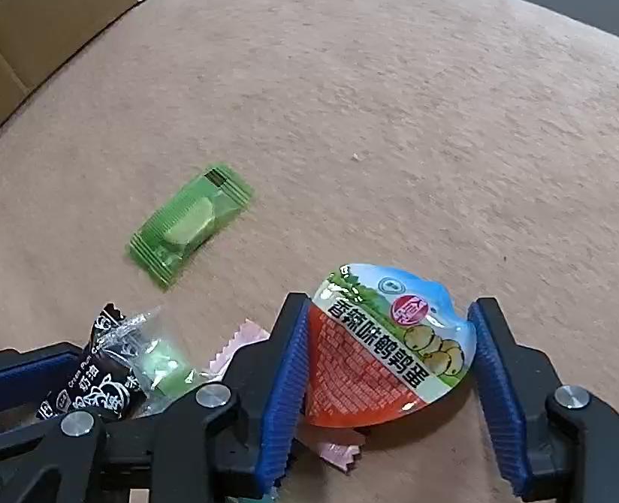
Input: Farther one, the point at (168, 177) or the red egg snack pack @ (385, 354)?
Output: The point at (168, 177)
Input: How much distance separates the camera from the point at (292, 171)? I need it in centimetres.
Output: 15.9 centimetres
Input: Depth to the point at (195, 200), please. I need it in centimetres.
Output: 16.0 centimetres
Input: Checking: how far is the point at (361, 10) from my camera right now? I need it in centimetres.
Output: 19.2 centimetres
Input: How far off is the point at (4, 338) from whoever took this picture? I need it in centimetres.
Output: 15.5 centimetres
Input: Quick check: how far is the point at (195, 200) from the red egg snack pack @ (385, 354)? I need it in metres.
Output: 0.088 metres
